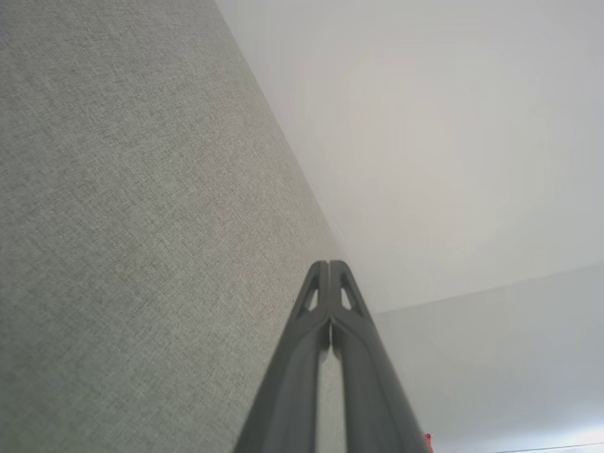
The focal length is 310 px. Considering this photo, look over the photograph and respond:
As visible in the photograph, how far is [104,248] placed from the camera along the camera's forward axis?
0.167 metres

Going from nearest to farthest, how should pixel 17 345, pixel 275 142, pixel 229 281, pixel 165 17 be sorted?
pixel 17 345
pixel 229 281
pixel 165 17
pixel 275 142

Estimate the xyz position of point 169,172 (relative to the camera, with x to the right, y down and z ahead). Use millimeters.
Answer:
(-90, -37, 221)

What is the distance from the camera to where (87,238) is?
162 millimetres

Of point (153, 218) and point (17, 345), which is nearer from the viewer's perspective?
point (17, 345)

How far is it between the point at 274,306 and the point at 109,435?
0.146 meters

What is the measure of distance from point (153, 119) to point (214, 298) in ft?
0.429

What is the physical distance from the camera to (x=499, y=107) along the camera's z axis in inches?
17.32

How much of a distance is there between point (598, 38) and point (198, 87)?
20.22 inches

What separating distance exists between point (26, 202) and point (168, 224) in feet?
0.237

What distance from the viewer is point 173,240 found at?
0.673 ft

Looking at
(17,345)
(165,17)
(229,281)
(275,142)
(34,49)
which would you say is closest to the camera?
(17,345)

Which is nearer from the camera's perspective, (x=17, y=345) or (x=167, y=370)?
(x=17, y=345)

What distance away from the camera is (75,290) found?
5.93 inches

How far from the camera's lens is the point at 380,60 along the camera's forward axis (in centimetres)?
44.7

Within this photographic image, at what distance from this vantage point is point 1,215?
0.136 metres

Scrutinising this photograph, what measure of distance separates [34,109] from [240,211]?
14.5cm

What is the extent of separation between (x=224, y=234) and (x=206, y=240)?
1.9cm

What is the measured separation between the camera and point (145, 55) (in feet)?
0.793

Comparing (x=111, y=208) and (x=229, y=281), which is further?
(x=229, y=281)

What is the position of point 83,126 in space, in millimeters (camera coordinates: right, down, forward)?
(-119, -55, 179)

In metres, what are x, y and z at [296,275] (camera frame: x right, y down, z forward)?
(-0.006, 0.051, 0.320)

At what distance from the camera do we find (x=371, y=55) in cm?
44.6
